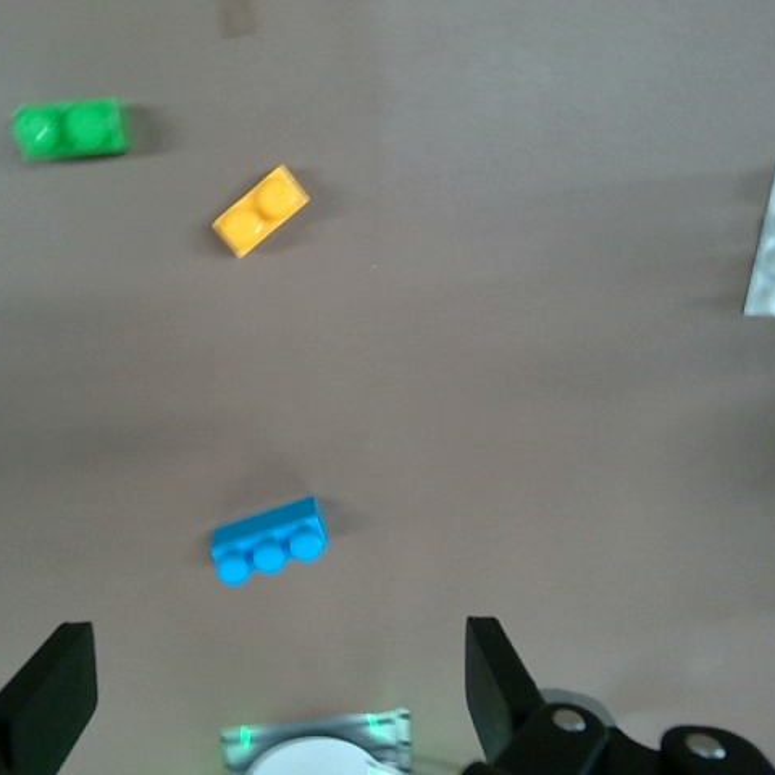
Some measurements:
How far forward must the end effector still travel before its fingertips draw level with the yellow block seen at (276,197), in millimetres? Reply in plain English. The yellow block seen at (276,197) lies ahead of the gripper tips, along the gripper axis, by 273 millimetres.
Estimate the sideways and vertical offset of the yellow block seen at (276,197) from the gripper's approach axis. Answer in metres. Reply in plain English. In the gripper frame, pointing the fingers straight at the yellow block seen at (276,197) calls for a shift of 0.021 metres left and 0.171 metres up.
